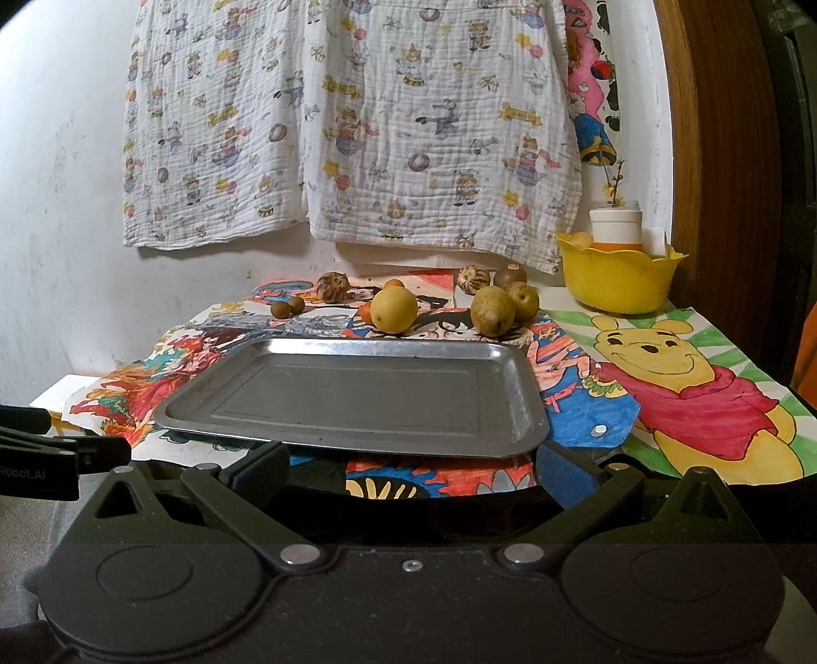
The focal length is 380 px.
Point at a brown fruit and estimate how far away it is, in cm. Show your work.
Pixel: (514, 270)
Edge pixels: (493, 278), (525, 271)
Size in pixels = √((525 − 493)² + (278 − 271)²) = 33 px
Actual size ≈ 5.3 cm
Depth = focal length × actual size / size in pixels = 380 × 5.3 / 33 = 61.0 cm
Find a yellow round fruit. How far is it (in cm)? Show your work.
Pixel: (392, 305)
Edge pixels: (370, 310), (417, 310)
Size in pixels = 417 − 370 = 47 px
Actual size ≈ 5.5 cm
Depth = focal length × actual size / size in pixels = 380 × 5.5 / 47 = 44.5 cm
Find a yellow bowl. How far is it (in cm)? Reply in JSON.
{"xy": [617, 282], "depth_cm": 45.8}
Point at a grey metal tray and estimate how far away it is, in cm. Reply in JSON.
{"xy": [364, 395], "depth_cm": 32.1}
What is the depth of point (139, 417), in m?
0.289
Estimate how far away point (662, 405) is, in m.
0.281
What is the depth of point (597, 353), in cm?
38.2
